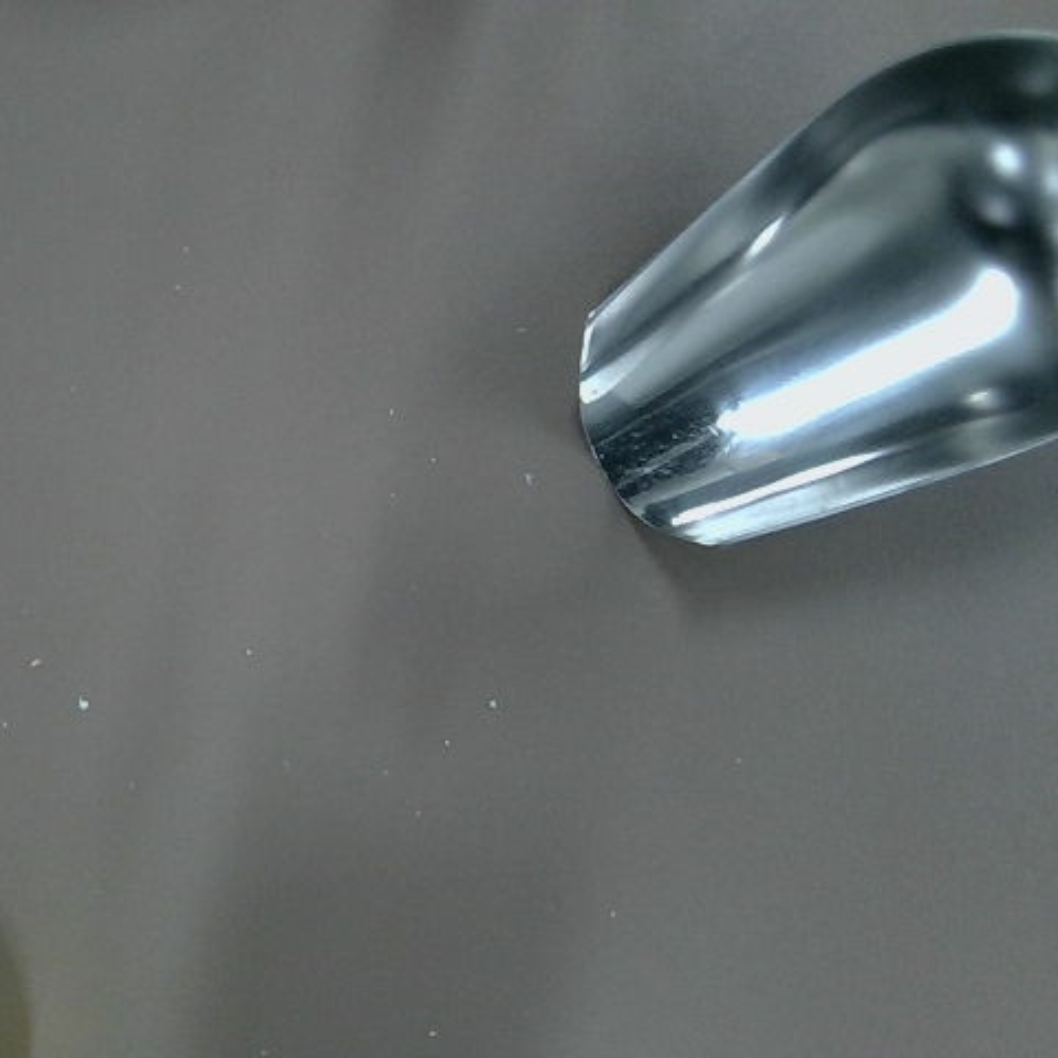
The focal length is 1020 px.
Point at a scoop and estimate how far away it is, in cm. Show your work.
Position in the image: (878, 320)
Edge pixels: (809, 123), (924, 482)
Size in pixels = √((924 − 809)² + (482 − 123)²) = 377 px
True size ≈ 9.2 cm
Distance from the camera = focal length × true size / size in pixels = 1020 × 9.2 / 377 = 24.9 cm
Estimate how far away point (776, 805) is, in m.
0.259
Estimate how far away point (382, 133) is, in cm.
30.3
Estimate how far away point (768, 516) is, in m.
0.252
